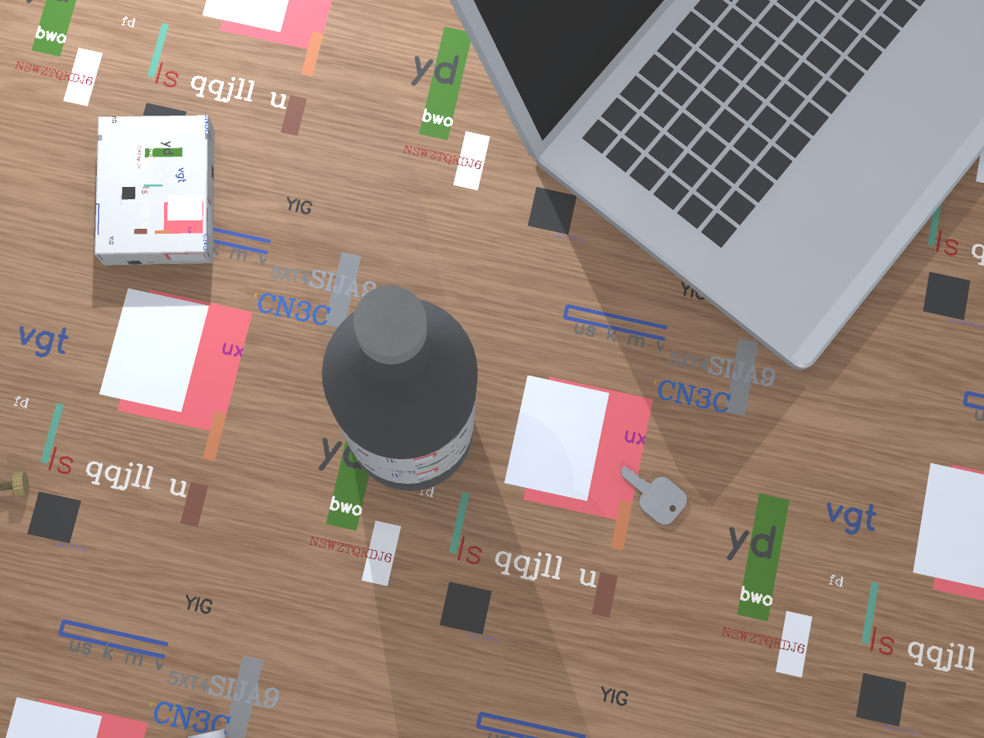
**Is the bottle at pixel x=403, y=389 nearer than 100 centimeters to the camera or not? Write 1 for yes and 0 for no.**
1

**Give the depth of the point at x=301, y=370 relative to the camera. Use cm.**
91.2 centimeters

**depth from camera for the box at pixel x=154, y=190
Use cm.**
90.4 centimeters

